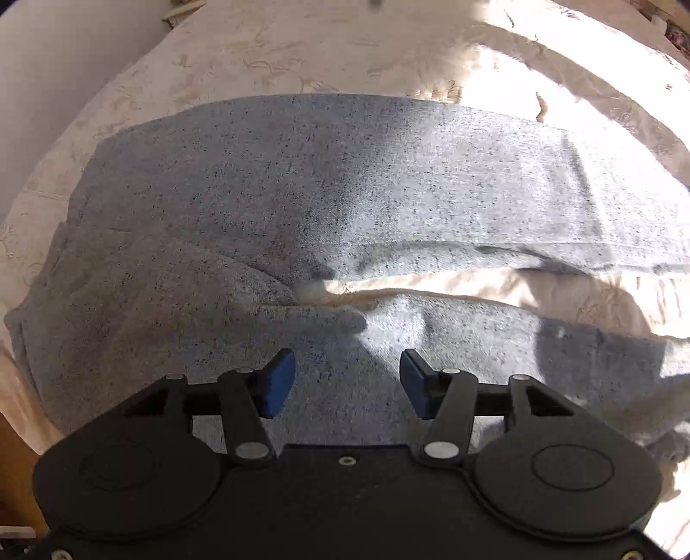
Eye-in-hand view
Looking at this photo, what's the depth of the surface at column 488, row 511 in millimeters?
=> That's 42 millimetres.
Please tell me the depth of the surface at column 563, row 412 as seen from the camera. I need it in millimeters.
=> Looks like 70 millimetres.
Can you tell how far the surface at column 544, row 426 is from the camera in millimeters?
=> 61 millimetres.
